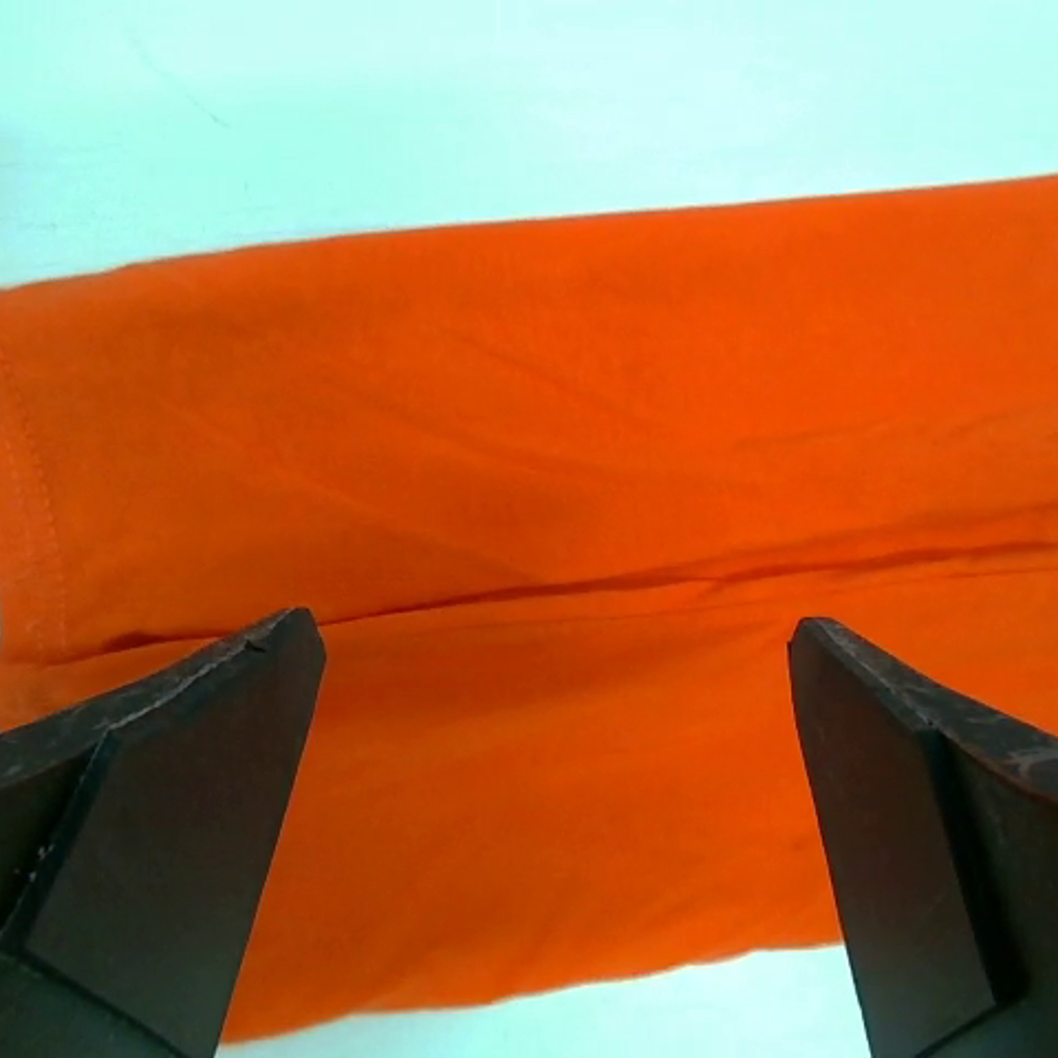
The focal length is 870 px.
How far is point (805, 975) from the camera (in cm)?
24.7
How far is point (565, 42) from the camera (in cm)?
24.9
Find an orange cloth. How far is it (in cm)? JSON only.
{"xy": [556, 463], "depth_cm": 24.2}
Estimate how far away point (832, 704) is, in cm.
12.6
